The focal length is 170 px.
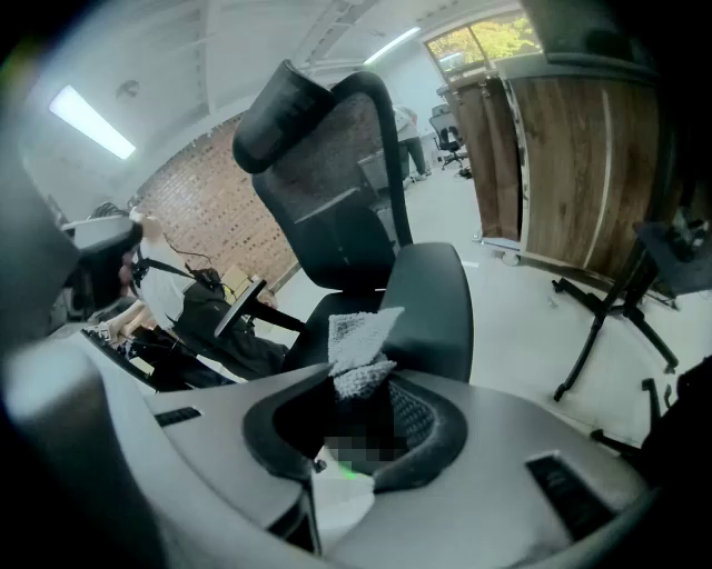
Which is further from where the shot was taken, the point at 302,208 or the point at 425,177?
the point at 425,177

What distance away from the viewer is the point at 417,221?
181.2cm

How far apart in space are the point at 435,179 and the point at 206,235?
3.581 meters

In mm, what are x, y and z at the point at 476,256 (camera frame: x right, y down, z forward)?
(866, -194, 1064)

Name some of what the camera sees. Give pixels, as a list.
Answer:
- seat [433, 299]
- grey-white cloth [358, 343]

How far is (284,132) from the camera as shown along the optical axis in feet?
0.900

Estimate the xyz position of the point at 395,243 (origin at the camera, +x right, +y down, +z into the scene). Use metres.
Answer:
(0.088, -0.090, 0.375)

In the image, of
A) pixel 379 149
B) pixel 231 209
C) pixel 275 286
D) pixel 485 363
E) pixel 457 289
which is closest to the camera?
pixel 457 289

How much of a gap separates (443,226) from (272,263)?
7.496 feet

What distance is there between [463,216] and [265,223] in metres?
2.461

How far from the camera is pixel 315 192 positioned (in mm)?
383

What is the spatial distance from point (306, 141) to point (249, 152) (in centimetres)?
15.5

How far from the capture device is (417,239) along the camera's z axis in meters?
1.584

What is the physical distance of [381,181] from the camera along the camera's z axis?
306mm

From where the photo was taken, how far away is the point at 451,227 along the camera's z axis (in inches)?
57.23

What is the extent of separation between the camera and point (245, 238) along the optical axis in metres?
2.025

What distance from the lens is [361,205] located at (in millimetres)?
356

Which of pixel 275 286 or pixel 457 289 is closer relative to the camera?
pixel 457 289
